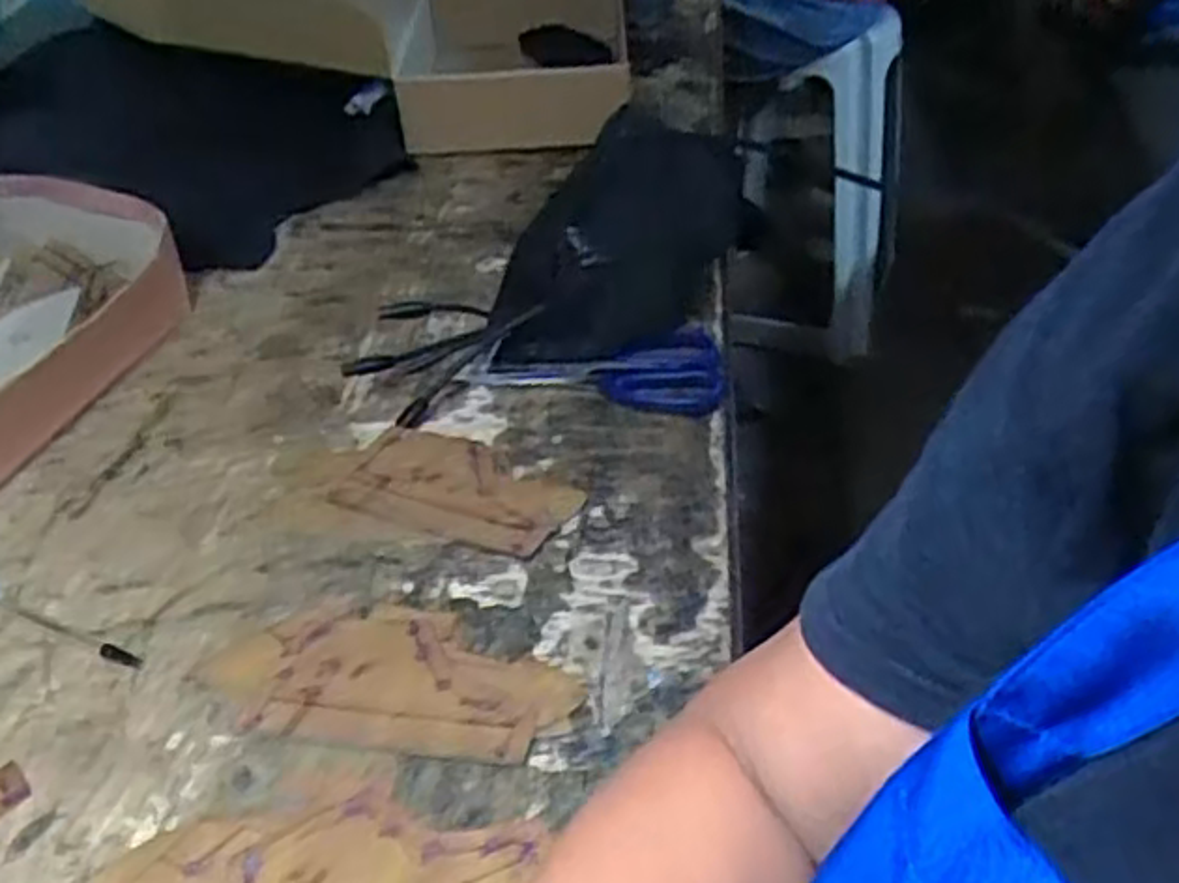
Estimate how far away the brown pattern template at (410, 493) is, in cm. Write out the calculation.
Opposite edges: (281, 481), (587, 496)
Actual size: about 18.0 cm
Apparent size = sqrt((587 - 281)^2 + (496 - 481)^2) = 306 px
Focal length: about 1070 px
Depth = focal length * actual size / apparent size = 1070 * 18.0 / 306 = 62.9 cm
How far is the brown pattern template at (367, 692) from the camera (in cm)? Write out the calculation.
Opposite edges: (214, 655), (580, 702)
Actual size: about 18.3 cm
Apparent size = sqrt((580 - 214)^2 + (702 - 655)^2) = 369 px
Depth = focal length * actual size / apparent size = 1070 * 18.3 / 369 = 53.1 cm
